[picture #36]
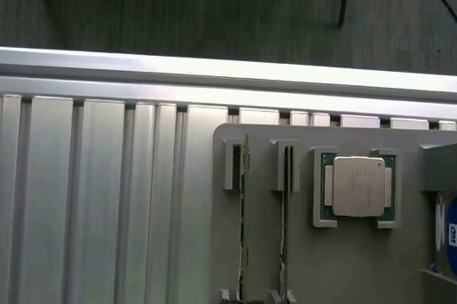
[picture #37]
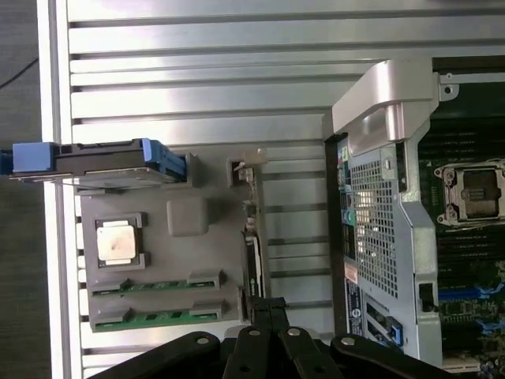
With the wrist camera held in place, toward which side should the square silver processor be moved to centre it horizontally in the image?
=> right
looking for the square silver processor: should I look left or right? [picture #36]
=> right
